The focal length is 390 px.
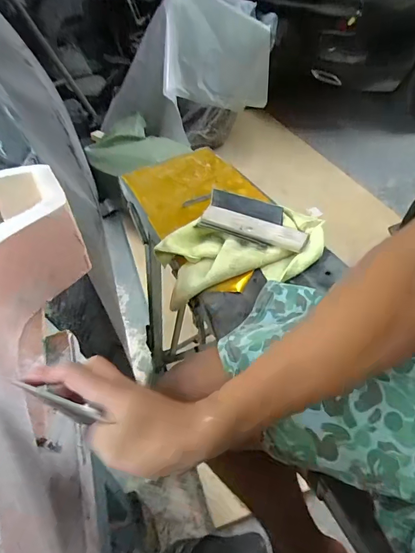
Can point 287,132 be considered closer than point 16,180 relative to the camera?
No

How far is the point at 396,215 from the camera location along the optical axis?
1805 mm

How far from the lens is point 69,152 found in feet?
5.07

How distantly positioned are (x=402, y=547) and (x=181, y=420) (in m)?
0.26

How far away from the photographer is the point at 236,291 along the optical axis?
63.2 centimetres

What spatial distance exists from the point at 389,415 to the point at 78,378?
0.931 feet

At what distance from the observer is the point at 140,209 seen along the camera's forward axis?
0.84 meters

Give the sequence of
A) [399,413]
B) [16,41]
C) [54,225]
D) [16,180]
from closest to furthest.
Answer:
[399,413]
[54,225]
[16,180]
[16,41]

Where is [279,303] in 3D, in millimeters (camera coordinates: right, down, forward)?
(108, 40, 577)

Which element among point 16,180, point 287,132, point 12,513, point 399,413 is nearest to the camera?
point 12,513

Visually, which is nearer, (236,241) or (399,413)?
(399,413)

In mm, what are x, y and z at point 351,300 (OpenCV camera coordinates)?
(113, 19, 304)

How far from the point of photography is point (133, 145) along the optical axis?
6.655ft

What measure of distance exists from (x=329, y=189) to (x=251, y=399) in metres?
1.84

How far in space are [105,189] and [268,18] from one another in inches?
48.81

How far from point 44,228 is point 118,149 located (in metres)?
1.64

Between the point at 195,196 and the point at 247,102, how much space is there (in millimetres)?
1663

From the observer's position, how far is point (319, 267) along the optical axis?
2.121ft

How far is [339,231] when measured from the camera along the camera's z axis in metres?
1.76

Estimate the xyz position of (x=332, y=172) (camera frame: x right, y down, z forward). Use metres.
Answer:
(0.649, -0.542, 2.015)

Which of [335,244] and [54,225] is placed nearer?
[54,225]

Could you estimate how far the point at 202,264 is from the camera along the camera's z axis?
0.67m

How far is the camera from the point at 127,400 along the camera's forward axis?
1.014 feet
